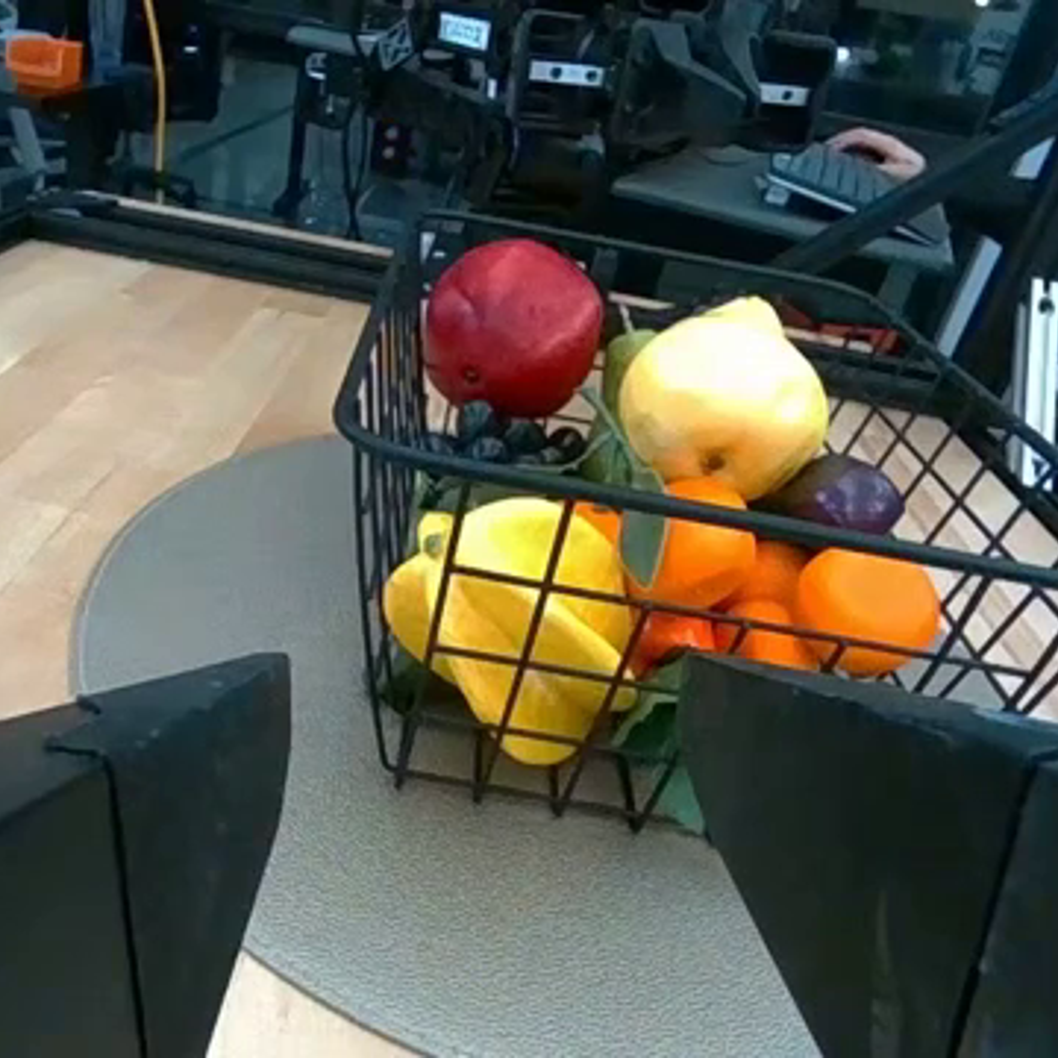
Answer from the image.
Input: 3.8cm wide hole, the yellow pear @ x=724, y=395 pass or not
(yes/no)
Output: no
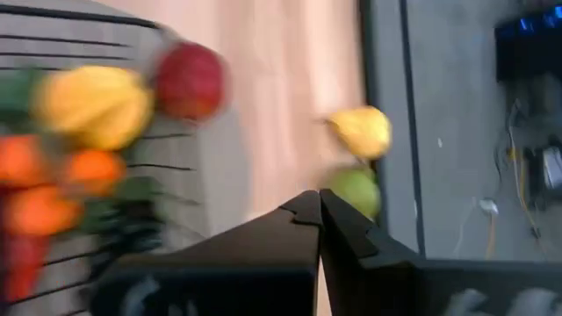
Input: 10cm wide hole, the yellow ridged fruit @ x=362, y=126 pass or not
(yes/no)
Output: yes
